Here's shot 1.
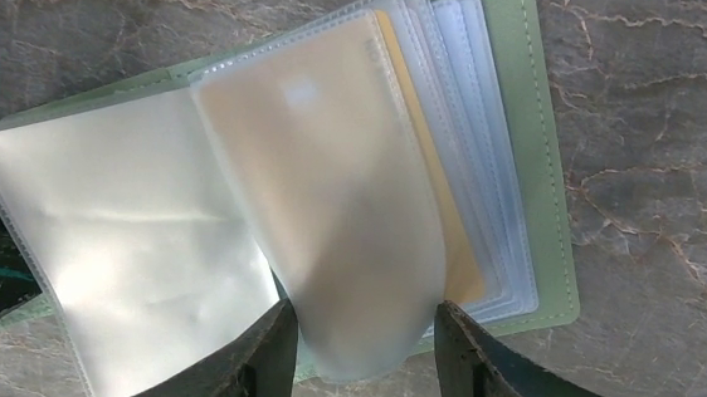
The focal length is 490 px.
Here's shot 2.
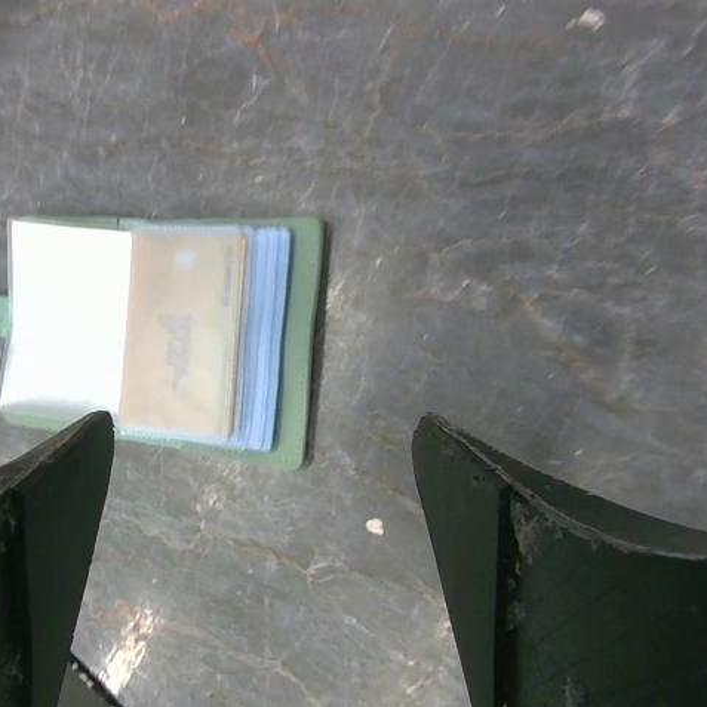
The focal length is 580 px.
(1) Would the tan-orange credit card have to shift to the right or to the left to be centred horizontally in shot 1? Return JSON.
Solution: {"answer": "left"}
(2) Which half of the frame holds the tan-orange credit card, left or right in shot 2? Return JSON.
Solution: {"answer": "left"}
